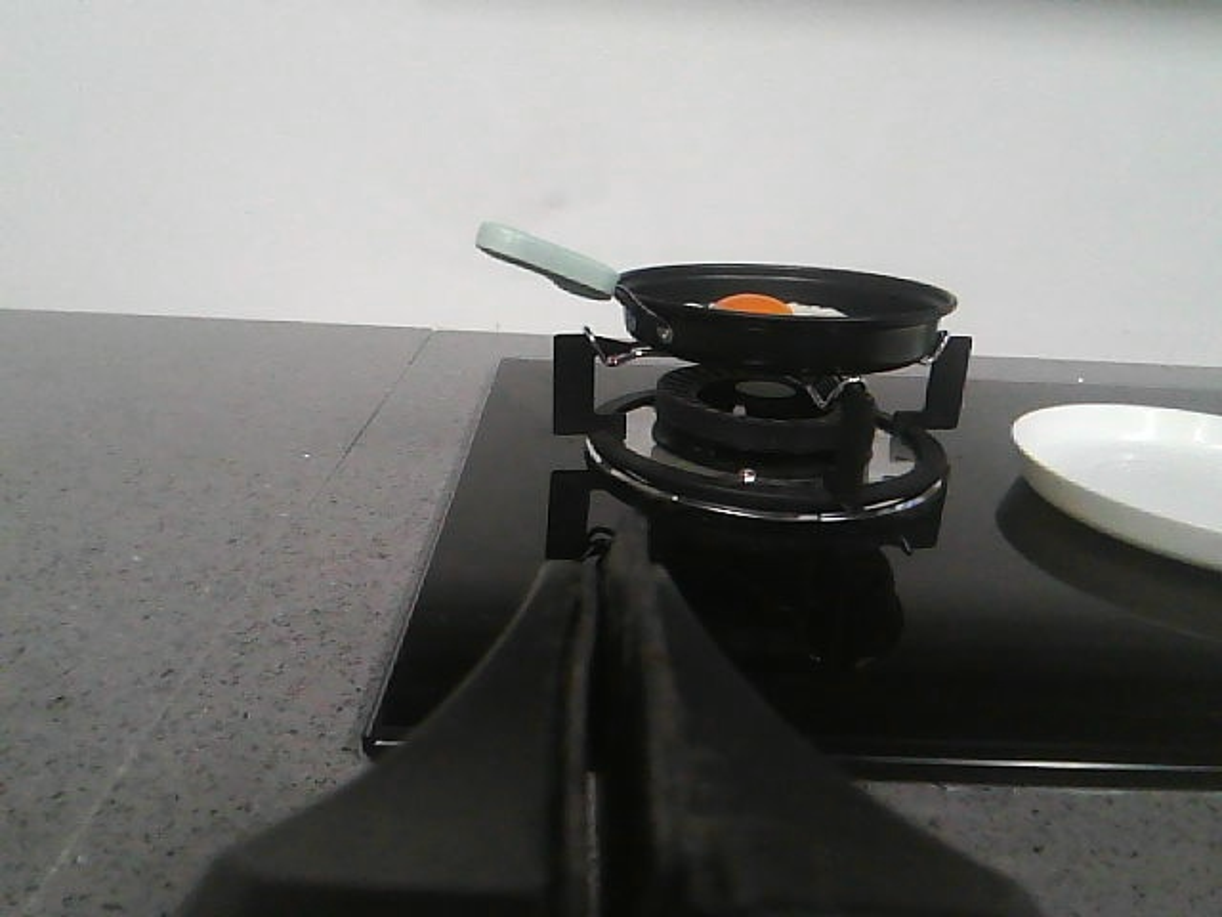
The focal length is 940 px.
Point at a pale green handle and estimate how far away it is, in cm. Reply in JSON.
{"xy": [545, 255], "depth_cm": 37.5}
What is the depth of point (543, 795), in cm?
6.7
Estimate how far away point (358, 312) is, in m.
0.717
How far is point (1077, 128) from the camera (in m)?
0.690
